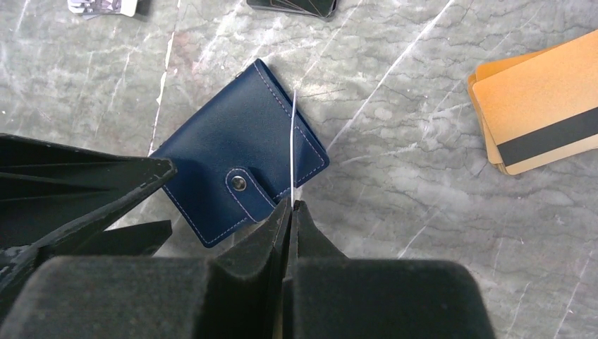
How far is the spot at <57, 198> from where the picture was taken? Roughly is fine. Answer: 5 inches
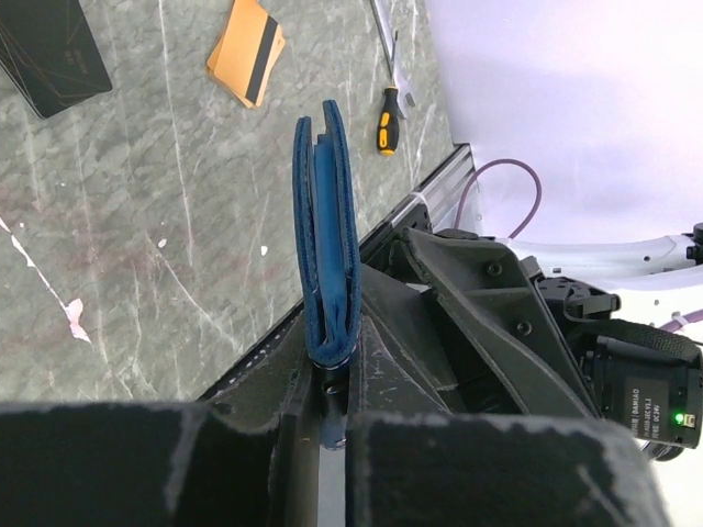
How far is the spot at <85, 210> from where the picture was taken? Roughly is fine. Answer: 13 inches
